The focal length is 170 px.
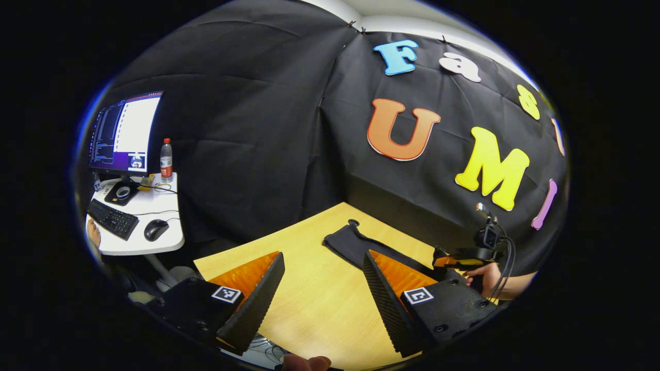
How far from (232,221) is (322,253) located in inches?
21.56

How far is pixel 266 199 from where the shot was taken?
81.4 cm

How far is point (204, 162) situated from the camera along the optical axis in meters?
0.525

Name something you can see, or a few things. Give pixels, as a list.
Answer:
- monitor (123,132)
- white side desk (138,232)

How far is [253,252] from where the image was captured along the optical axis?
376mm

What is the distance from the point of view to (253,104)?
54.7cm

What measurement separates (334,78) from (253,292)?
963 mm

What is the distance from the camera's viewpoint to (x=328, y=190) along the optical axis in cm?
90.8

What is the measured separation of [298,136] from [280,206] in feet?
1.475

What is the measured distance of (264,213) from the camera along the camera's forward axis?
846 millimetres

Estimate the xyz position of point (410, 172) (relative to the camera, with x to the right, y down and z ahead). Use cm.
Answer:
(34.5, -8.0, 63.8)

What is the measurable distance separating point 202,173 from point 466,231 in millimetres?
1153

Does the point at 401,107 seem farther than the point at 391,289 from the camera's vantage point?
Yes

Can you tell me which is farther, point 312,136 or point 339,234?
point 312,136

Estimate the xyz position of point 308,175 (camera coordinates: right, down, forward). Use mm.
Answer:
(-115, -83, 919)

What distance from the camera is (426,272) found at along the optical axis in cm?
43.2

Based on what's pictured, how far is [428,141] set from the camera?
57.3cm

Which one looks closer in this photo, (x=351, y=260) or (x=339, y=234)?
(x=351, y=260)
